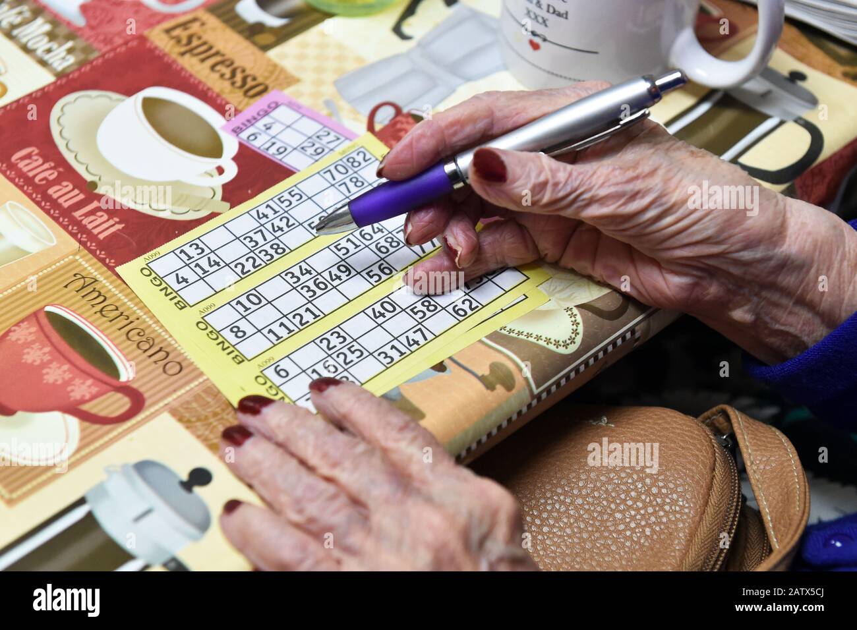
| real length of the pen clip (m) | 0.040 |
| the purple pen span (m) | 0.142 |
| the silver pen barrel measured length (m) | 0.089 |
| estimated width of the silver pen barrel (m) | 0.014 |
